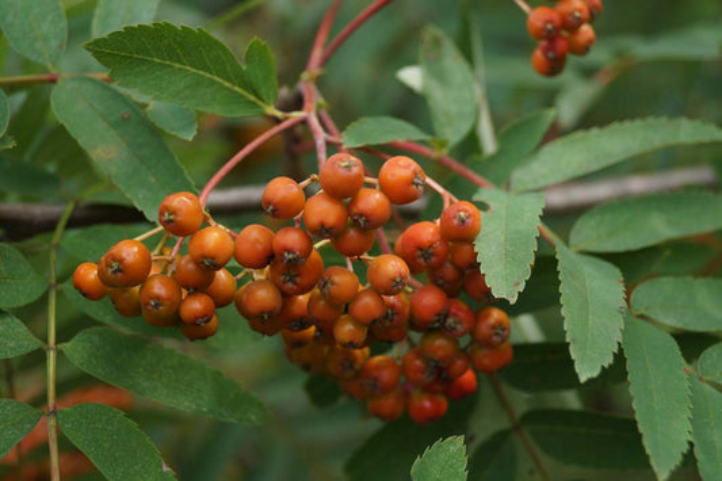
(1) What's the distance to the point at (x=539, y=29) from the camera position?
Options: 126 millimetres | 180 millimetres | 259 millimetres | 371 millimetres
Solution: 259 millimetres
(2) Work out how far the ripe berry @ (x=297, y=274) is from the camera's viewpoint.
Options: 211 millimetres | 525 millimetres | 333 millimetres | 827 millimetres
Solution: 211 millimetres
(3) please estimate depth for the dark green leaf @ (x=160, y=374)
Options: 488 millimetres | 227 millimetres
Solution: 227 millimetres
